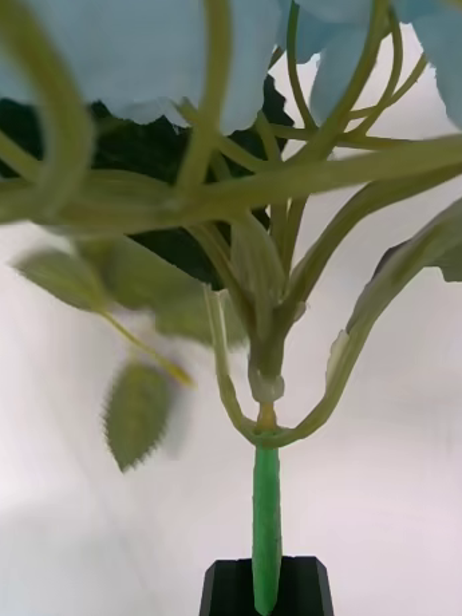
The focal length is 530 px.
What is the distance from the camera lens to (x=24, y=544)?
0.885 feet

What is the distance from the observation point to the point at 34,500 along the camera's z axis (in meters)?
0.263

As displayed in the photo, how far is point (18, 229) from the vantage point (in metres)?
0.246

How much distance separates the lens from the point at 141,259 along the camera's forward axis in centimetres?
21.2

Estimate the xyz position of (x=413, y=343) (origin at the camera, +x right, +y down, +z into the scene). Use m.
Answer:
(0.062, 0.012, 0.178)

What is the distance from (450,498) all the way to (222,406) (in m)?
0.090

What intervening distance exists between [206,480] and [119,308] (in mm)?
80

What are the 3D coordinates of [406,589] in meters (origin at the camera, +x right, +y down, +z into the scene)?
(0.065, 0.104, 0.189)

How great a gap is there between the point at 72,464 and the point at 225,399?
0.091 m

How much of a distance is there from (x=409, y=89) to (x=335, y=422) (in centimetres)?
11.8

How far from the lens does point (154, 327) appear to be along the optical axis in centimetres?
21.4

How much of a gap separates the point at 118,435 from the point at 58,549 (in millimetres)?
91

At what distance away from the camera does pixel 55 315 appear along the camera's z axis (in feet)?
0.796

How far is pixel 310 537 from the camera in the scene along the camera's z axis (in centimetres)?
20.2

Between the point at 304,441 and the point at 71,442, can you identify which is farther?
the point at 71,442

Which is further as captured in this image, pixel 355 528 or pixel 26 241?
pixel 26 241

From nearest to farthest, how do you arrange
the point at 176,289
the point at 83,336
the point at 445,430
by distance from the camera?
the point at 445,430 → the point at 176,289 → the point at 83,336

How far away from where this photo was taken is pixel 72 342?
240 mm

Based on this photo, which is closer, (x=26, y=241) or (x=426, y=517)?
(x=426, y=517)

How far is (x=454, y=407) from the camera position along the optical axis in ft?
0.572

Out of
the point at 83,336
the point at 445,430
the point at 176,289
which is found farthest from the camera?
the point at 83,336

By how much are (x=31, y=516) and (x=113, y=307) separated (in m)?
0.124

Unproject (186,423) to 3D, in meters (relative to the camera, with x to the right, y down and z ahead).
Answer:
(-0.018, 0.048, 0.220)
